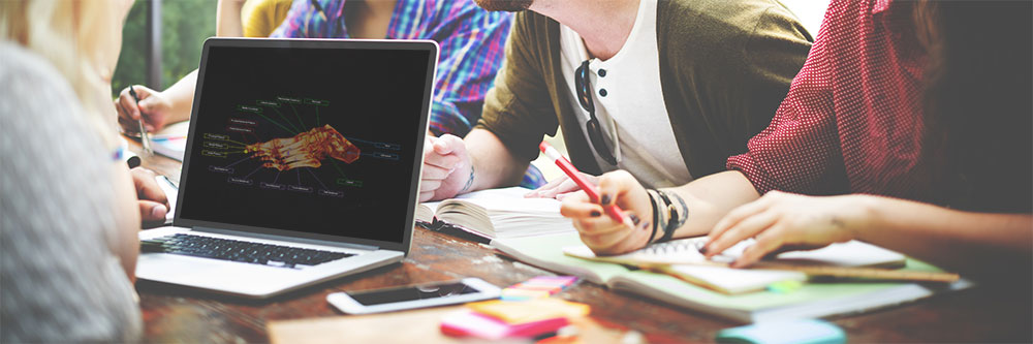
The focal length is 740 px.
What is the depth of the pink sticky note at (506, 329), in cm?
53.5
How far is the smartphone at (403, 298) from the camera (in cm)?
64.7
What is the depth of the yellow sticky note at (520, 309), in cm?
56.0
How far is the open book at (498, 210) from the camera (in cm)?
93.9
